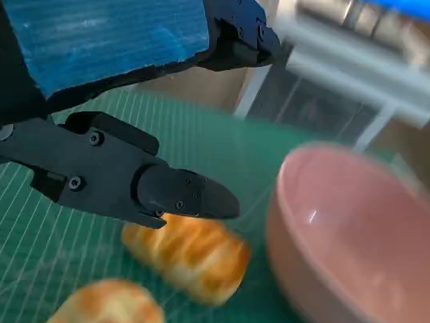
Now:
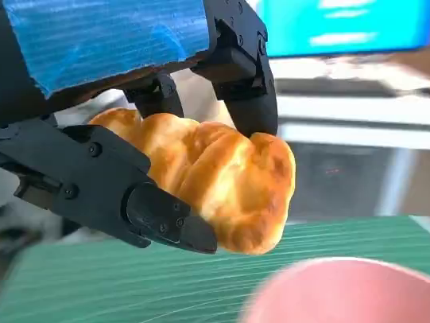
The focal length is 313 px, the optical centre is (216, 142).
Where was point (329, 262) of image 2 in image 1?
[343, 154]
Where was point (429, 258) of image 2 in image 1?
hidden
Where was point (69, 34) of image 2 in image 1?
on the gripper
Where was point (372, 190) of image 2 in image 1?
[343, 138]
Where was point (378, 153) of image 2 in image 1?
[363, 108]
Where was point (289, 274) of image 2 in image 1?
[314, 150]
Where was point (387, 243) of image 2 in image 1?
hidden
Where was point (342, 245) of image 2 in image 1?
hidden
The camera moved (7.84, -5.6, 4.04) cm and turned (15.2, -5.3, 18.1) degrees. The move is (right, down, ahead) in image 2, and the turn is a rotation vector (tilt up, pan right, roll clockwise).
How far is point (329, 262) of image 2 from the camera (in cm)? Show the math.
Same point in image 1: (343, 154)
Lens distortion: small
Without the rotation = (343, 154) rotated by (-15.2, 5.3, -18.1) degrees = (393, 192)
Disparity in y = 192 - 262 = -70 px
Pixels from centre = 192 - 142 = 50 px
Depth = (focal length * move down - pixels from centre * move ahead) / disparity = (313 * (-5.6) - 50 * 4.04) / (-70) = (-1752.8 - 202) / (-70) = -1954.8 / (-70) = 27.9 cm
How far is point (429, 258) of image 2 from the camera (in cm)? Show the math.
Same point in image 1: hidden, so can't triangulate
Estimated depth ≈ 40.5 cm
